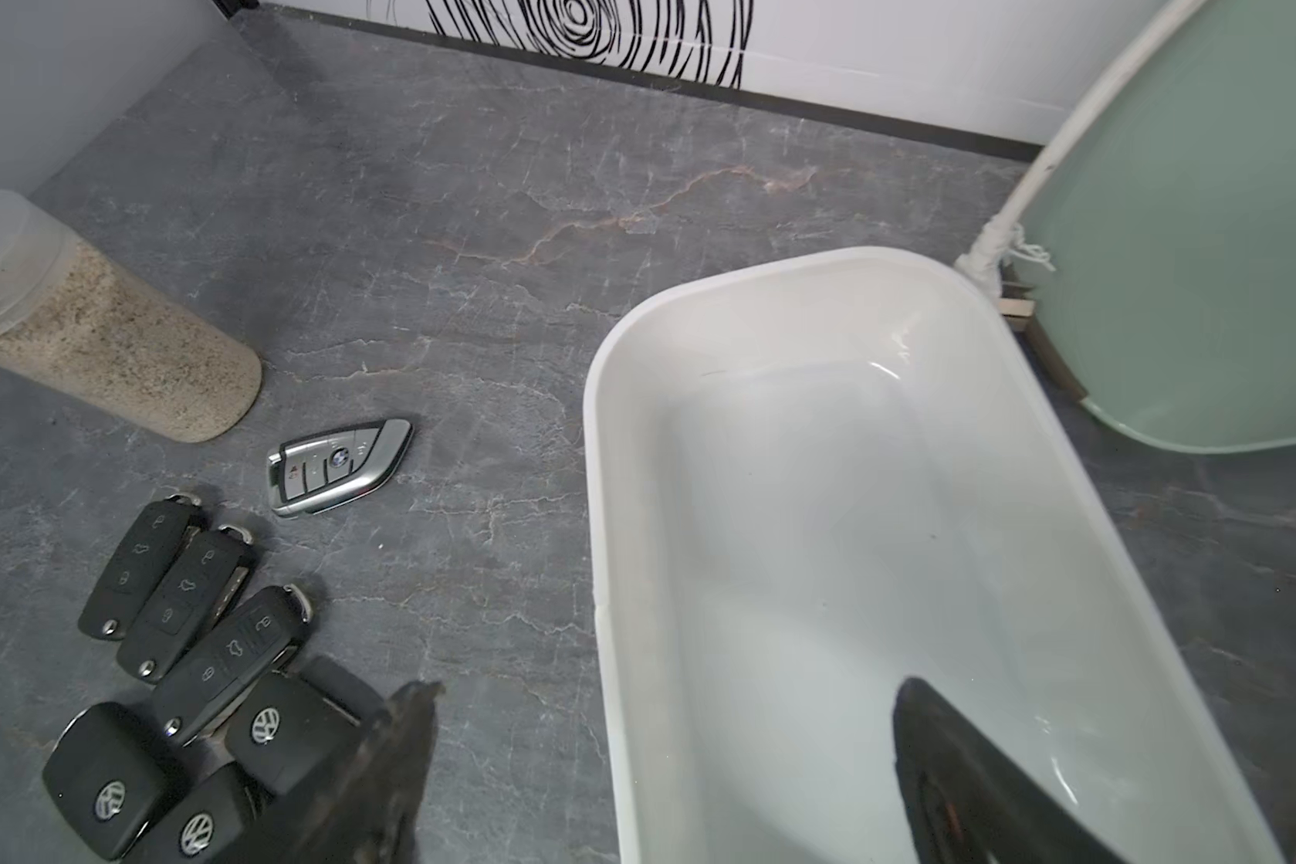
Between the car key @ [174, 518] and the black key @ [204, 688], the one more in the foreground is the black key.
The real-world width of the black key @ [204, 688] is close to 3.1 cm.
